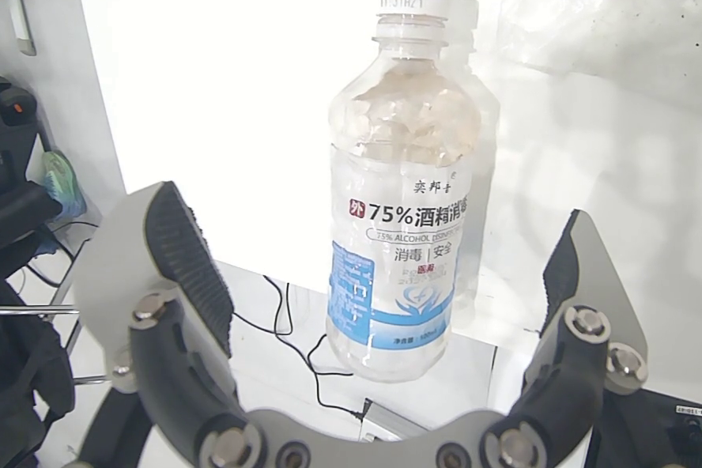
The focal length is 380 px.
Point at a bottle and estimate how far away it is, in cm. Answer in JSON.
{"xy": [402, 122], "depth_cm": 14.9}
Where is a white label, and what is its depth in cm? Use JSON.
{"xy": [399, 218], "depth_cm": 15.2}
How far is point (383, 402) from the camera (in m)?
1.17
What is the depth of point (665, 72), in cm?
14.6
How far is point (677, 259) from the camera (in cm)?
16.6
